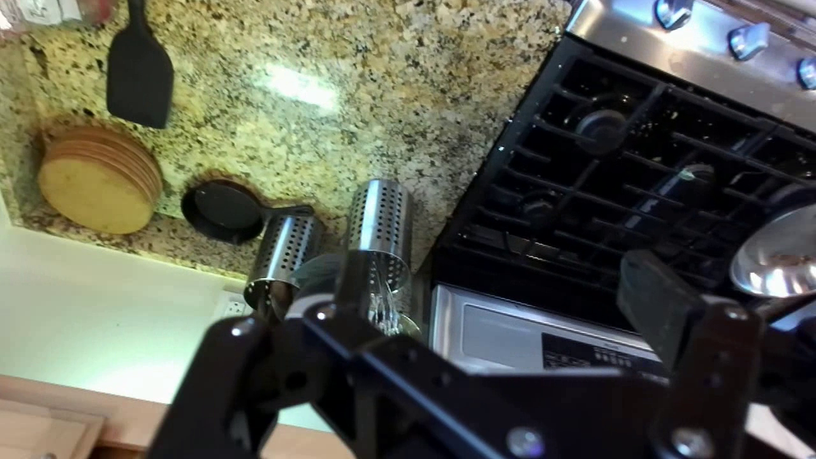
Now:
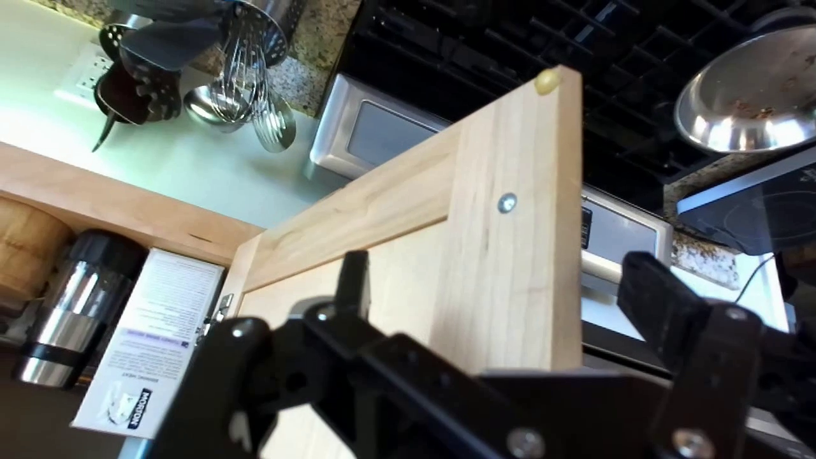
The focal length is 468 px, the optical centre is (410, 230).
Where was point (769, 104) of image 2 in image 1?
[804, 253]
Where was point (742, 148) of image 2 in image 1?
[798, 291]
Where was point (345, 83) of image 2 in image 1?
[444, 291]
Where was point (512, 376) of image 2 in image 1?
on the gripper
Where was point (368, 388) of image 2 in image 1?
on the gripper
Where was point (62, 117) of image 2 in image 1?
hidden
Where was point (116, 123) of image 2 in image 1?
hidden
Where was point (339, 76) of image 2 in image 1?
[439, 286]
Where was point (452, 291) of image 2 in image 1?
out of view
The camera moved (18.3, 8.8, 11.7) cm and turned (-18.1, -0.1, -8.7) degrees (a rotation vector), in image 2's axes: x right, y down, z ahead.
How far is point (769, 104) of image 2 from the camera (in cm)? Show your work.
Match in image 1: (804, 253)
Lens distortion: small
Corrected for the turn = (804, 253) rotated by (18.1, 0.1, 8.7) degrees = (814, 165)
Disparity in y = 165 - 104 = 61 px
Pixels from centre = 165 - 230 = -65 px
Depth = (focal length × move down - pixels from centre × move ahead) / disparity = (468 × 8.8 - (-65) × 11.7) / 61 = (4118.4 - (-760.5)) / 61 = 4878.9 / 61 = 80.0 cm
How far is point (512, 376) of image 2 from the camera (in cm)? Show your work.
Match in image 1: it moves with the camera, so can't triangulate
Depth ≈ 9.7 cm
